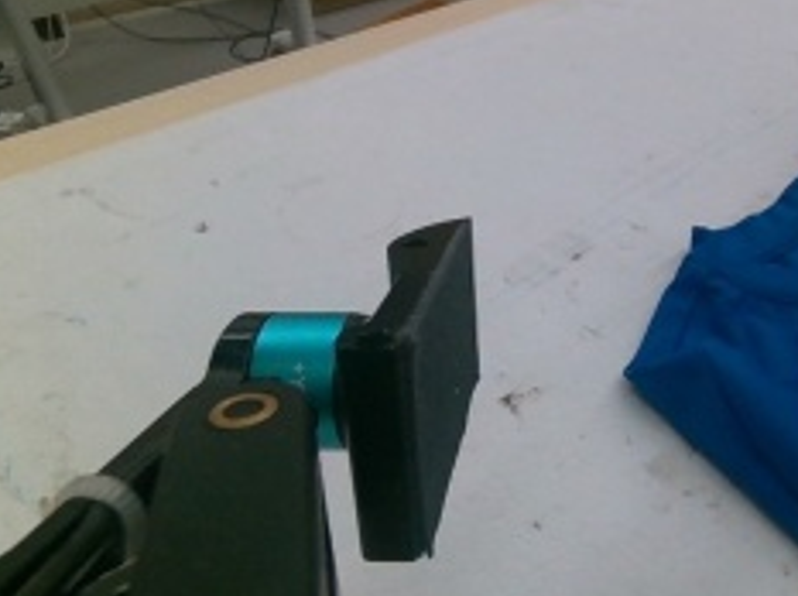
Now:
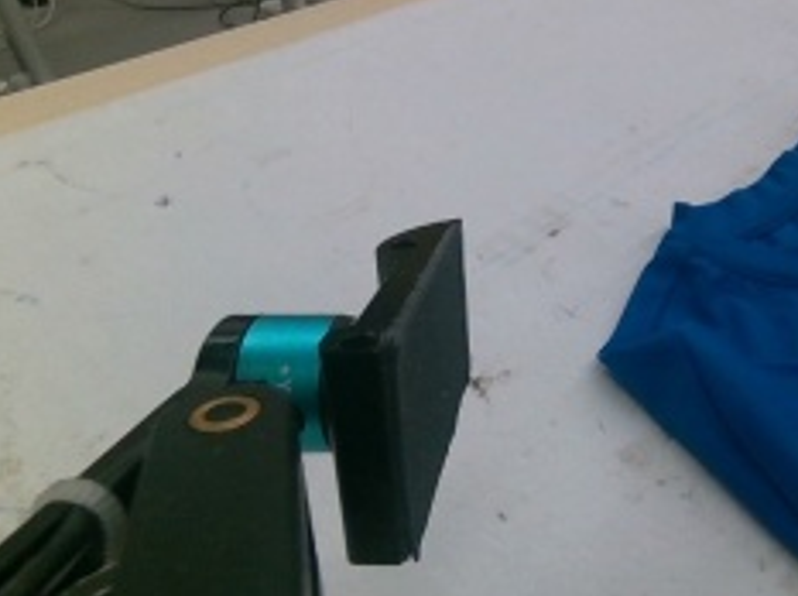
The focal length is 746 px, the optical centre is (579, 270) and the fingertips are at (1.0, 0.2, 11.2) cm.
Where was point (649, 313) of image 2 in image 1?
[671, 332]
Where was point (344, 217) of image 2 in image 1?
[375, 242]
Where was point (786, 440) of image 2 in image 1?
out of view
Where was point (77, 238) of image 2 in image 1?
[121, 263]
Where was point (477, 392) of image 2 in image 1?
[509, 408]
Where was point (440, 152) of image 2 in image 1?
[464, 180]
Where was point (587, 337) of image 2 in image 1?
[613, 355]
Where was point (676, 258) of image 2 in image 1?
[695, 280]
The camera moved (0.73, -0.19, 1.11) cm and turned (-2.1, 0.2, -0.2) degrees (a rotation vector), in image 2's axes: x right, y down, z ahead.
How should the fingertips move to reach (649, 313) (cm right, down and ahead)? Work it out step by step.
Match in image 1: (671, 332)
Lens distortion: small
Without the rotation = (671, 332) rotated by (2.1, -0.2, 0.2) degrees = (668, 305)
Shift in x = 668 - 649 = 19 px
Pixels from centre = 668 - 579 = 89 px
Depth = (focal length × move right - pixels from centre × move ahead) / shift = (746 × 0.73 - 89 × 1.11) / 19 = (544.58 - 98.79) / 19 = 445.79 / 19 = 23.5 cm
Right of the camera = (x - centre x) × depth / focal length = (649 - 579) × 23.5 / 746 = 2.2 cm
Down from the camera = (y - centre y) × depth / focal length = (313 - 270) × 23.5 / 746 = 1.4 cm
From the fingertips = (right, down, depth) - fingertips = (2.2, 1.4, 23.5) - (1.0, 0.2, 11.2) = (1.2, 1.2, 12.3) cm
Between the fingers? no
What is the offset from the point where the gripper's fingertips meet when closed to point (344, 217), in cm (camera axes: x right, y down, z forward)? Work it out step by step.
Match in image 1: (375, 242)
Lens distortion: small
Without the rotation = (375, 242) rotated by (2.1, -0.2, 0.2) degrees = (372, 214)
Shift in x = 372 - 344 = 28 px
Pixels from centre = 372 - 579 = -207 px
Depth = (focal length × move right - pixels from centre × move ahead) / shift = (746 × 0.73 - (-207) × 1.11) / 28 = (544.58 - (-229.77)) / 28 = 774.35 / 28 = 27.7 cm
Right of the camera = (x - centre x) × depth / focal length = (344 - 579) × 27.7 / 746 = -8.7 cm
Down from the camera = (y - centre y) × depth / focal length = (217 - 270) × 27.7 / 746 = -2.0 cm
From the fingertips = (right, down, depth) - fingertips = (-8.7, -2.0, 27.7) - (1.0, 0.2, 11.2) = (-9.7, -2.2, 16.5) cm
Between the fingers? no
